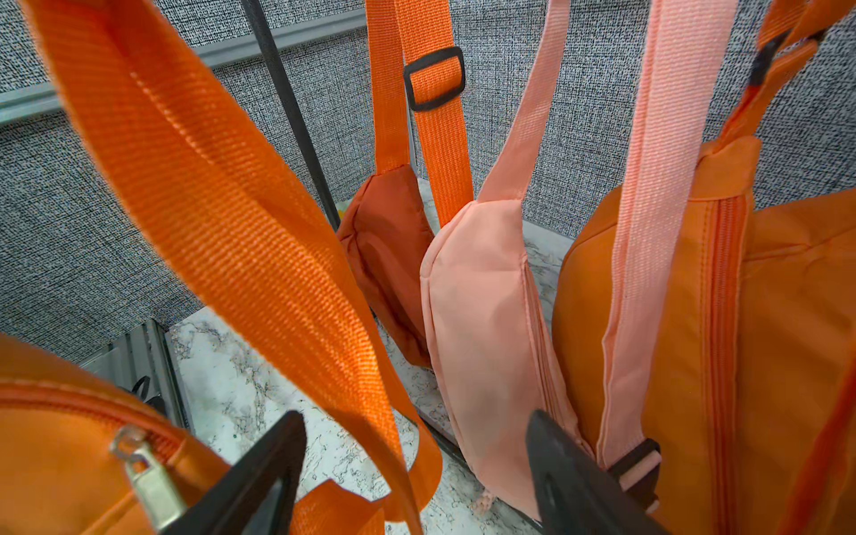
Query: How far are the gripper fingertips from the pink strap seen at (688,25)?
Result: 0.164 meters.
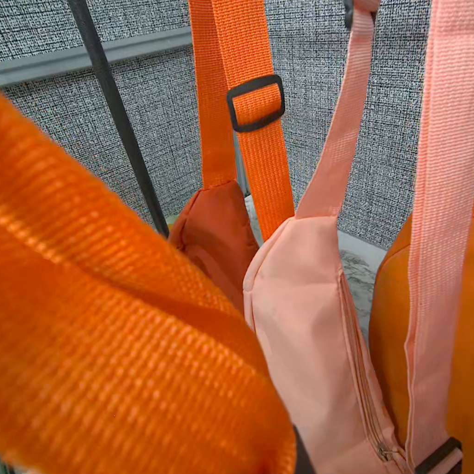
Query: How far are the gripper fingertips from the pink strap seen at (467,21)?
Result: 0.171 meters.
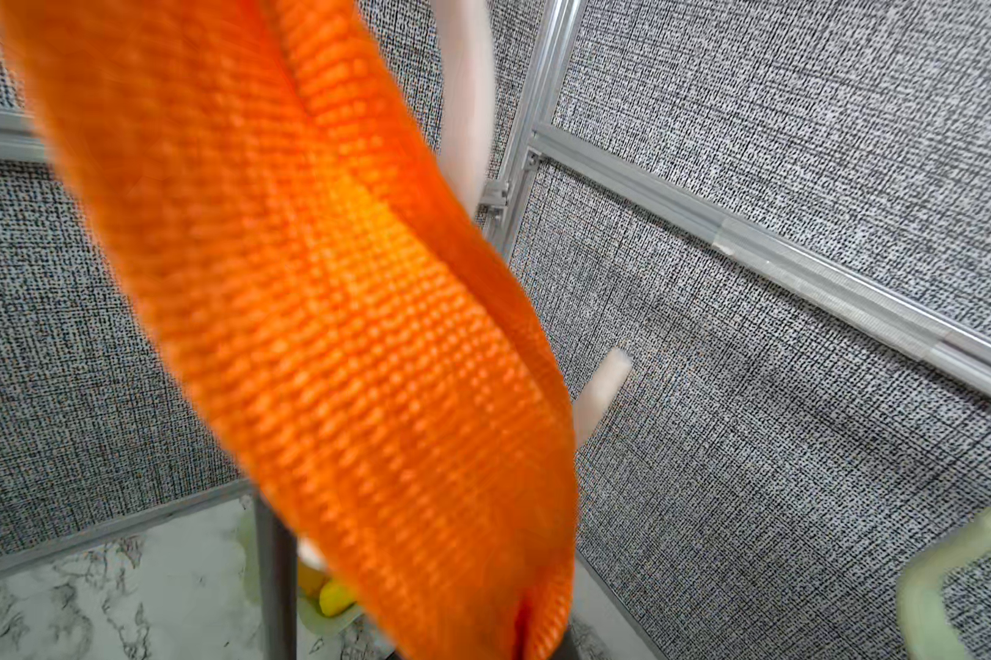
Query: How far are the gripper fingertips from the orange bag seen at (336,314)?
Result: 0.075 meters.
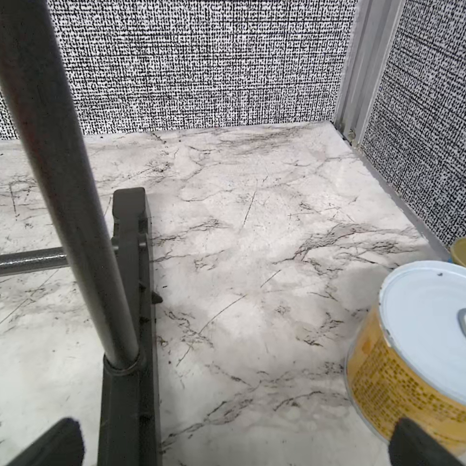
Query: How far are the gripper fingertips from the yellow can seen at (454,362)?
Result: 0.101 meters.
